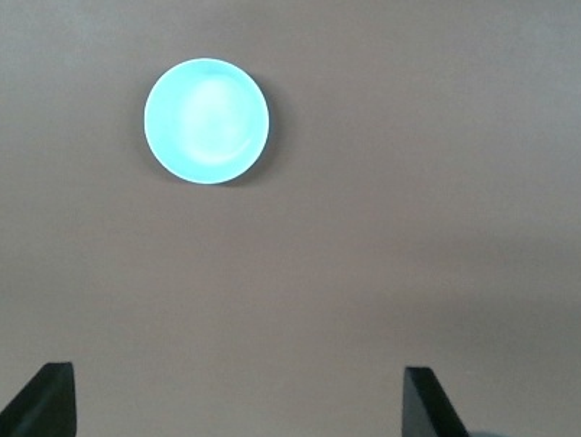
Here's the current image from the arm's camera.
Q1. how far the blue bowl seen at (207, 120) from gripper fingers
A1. Around 43.4 centimetres

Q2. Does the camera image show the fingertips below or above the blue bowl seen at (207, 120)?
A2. Below

